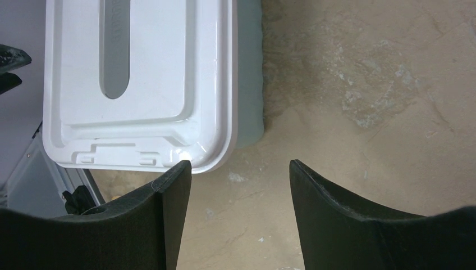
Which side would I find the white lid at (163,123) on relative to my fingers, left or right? Left
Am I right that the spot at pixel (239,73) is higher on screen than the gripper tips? Yes
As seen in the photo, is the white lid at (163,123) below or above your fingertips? Above
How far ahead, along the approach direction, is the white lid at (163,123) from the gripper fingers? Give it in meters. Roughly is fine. 0.04 m
